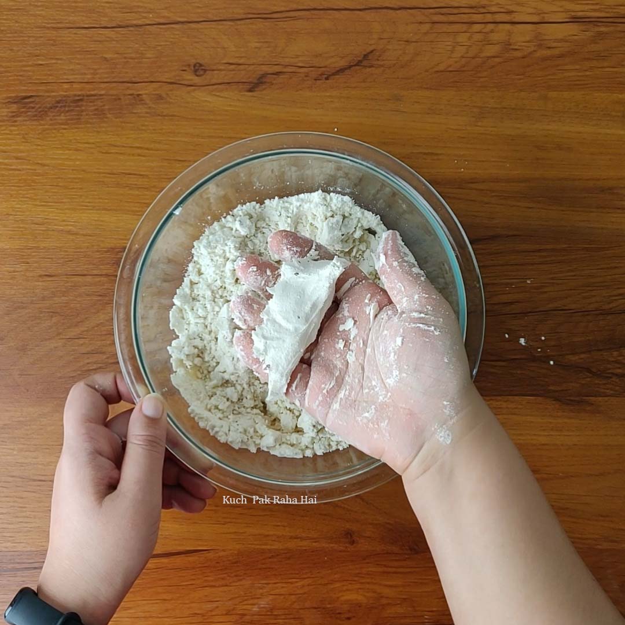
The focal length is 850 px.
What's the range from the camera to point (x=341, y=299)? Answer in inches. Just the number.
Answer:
19.6
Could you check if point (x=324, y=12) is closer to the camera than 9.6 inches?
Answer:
No.
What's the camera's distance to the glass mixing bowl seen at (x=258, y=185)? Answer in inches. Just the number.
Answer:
20.9
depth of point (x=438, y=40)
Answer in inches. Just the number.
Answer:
21.4
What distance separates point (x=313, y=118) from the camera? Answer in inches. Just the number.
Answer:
21.1
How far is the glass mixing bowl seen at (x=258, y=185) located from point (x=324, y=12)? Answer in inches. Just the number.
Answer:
4.7
